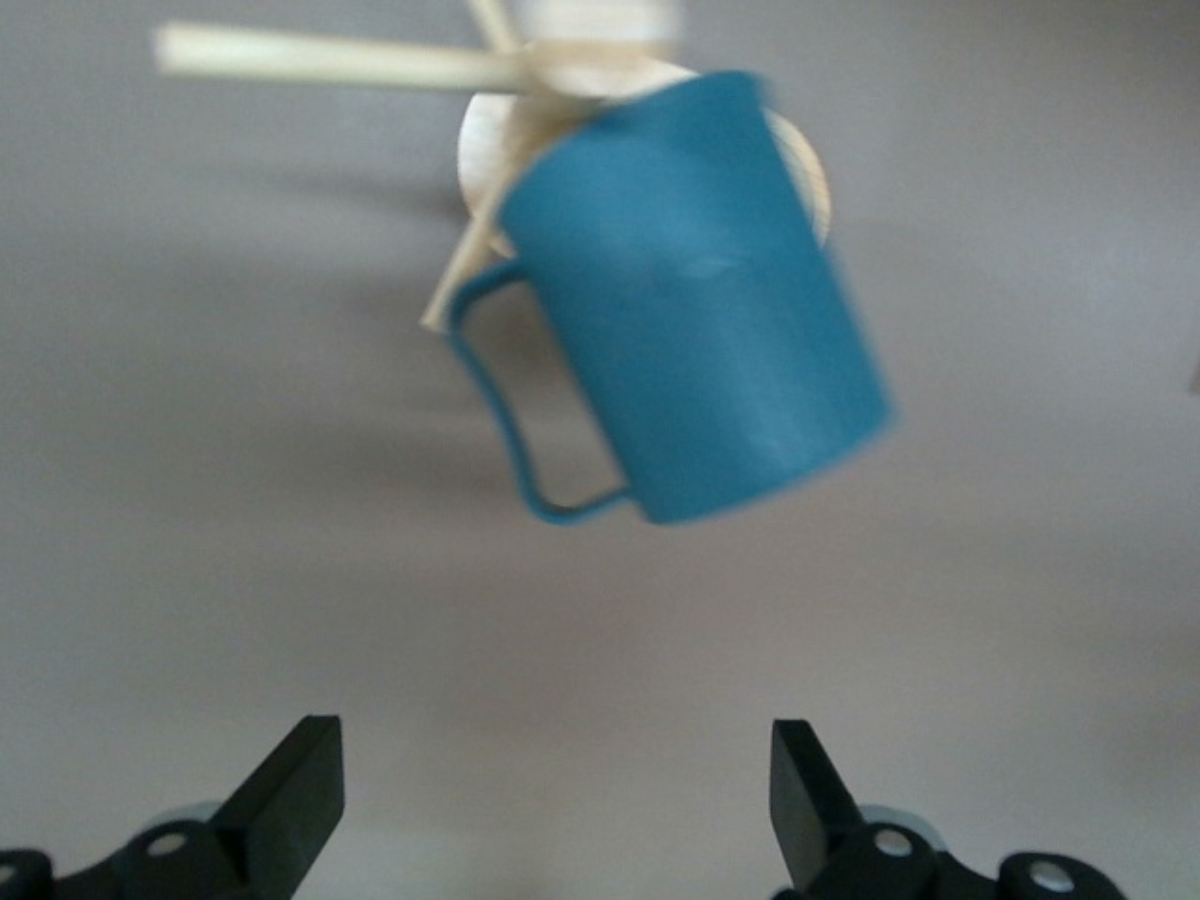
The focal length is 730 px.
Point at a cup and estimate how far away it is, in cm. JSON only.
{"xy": [677, 270], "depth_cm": 18.1}
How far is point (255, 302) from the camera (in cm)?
40.1
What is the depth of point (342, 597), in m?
0.467
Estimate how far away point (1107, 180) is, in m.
0.454
